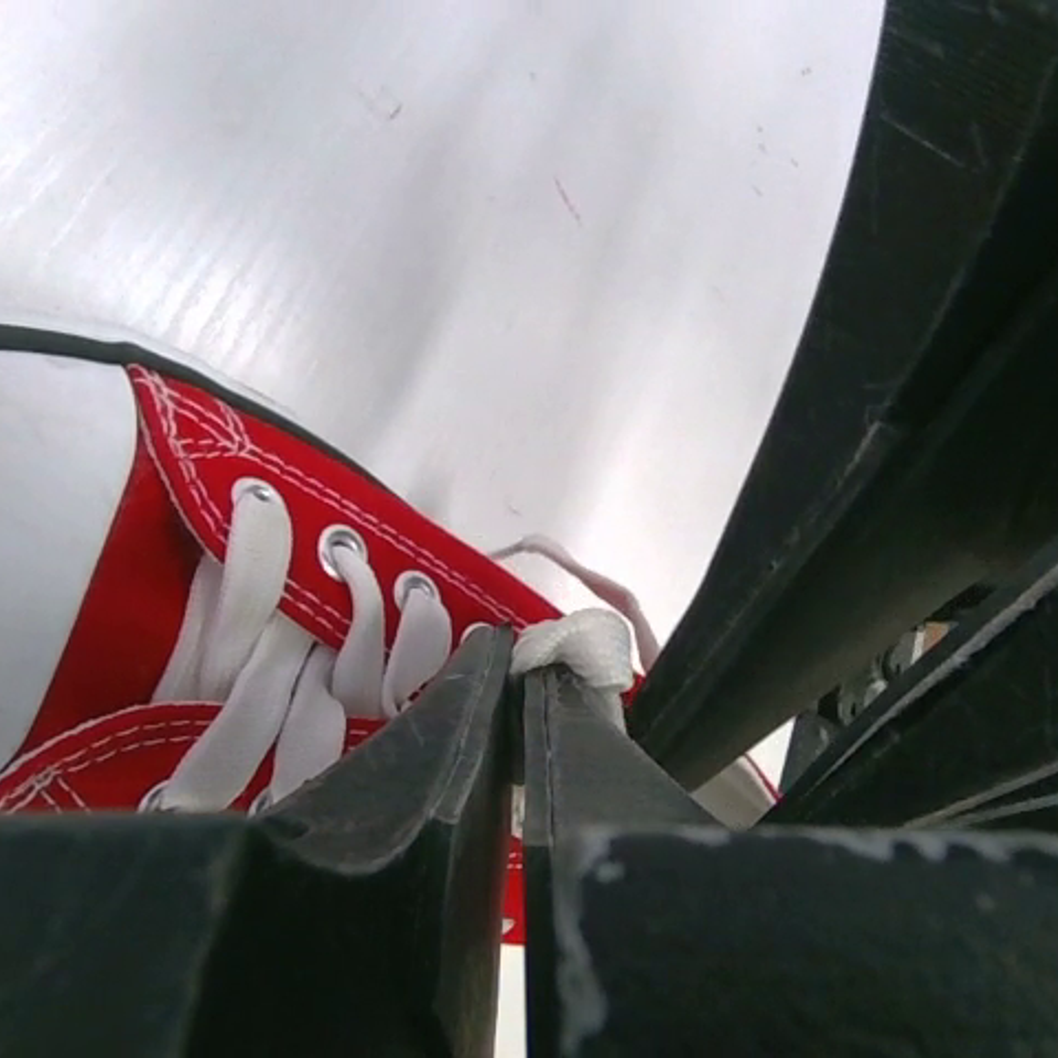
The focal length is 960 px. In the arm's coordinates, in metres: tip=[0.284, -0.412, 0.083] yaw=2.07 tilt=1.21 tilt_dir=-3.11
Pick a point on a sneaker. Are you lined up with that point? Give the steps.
Sneaker: at (16, 585)
Where the gripper would land, going straight down: (526, 646)
Error right in the picture ≈ -0.064 m
Error up in the picture ≈ 0.008 m
Picture right, in the arm's axes = (cos(yaw), sin(yaw)) = (cos(2.07), sin(2.07)) = (-0.479, 0.878)
Picture up, in the arm's axes = (-sin(yaw), cos(yaw)) = (-0.878, -0.479)
Move = error right × picture right + error up × picture up = -0.064 × (-0.479, 0.878) + 0.008 × (-0.878, -0.479) = (0.024, -0.060) m
New position = tip + move = (0.284, -0.412) + (0.024, -0.060) = (0.308, -0.472) m
Length of the move = √(0.024² + (-0.060)²) = 0.065 m
Lined up (within 0.02 m)? 0.065 ≥ 0.02, so no
